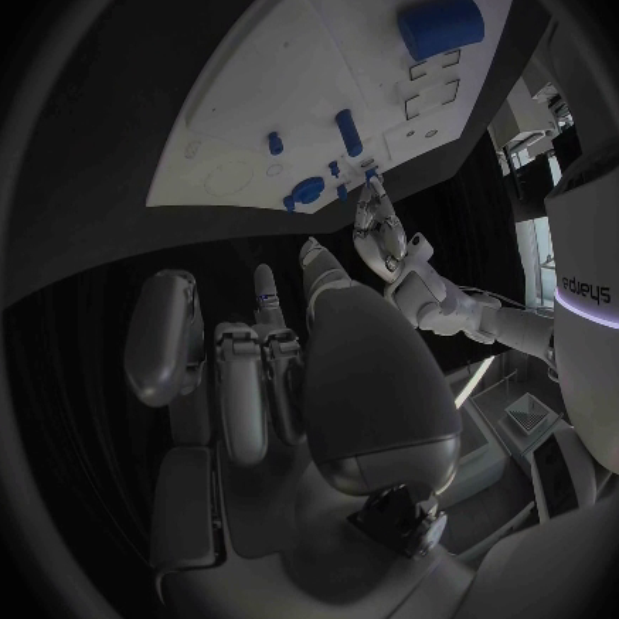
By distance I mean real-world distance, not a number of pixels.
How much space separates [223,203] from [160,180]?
108 millimetres

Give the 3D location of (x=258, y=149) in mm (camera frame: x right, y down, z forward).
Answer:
(-50, -125, 157)

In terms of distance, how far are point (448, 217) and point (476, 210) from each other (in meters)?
0.236

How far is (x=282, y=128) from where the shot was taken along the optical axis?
0.142m

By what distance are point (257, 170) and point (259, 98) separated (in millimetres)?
112

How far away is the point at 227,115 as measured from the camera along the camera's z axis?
0.104 meters

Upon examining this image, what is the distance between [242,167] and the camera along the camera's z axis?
0.630 feet

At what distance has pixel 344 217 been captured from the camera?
647 millimetres

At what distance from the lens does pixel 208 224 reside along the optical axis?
289 millimetres

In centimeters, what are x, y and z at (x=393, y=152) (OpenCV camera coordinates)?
(14.4, -21.8, 26.6)

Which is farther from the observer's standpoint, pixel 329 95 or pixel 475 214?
pixel 475 214

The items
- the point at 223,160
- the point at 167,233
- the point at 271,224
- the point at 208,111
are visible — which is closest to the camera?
the point at 208,111

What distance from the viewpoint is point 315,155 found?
0.222m

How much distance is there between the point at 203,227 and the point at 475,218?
1.646 m

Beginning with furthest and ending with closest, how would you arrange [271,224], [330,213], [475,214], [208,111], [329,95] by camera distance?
1. [475,214]
2. [330,213]
3. [271,224]
4. [329,95]
5. [208,111]

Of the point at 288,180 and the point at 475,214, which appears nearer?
the point at 288,180

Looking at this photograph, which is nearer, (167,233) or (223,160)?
(223,160)

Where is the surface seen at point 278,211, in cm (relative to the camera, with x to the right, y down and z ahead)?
(-6.6, -16.5, 37.8)

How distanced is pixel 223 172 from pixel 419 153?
366 millimetres

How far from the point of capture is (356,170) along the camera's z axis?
0.300m

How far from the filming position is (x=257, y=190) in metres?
0.256

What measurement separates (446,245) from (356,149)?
153.2 cm

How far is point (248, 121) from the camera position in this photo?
0.119 meters
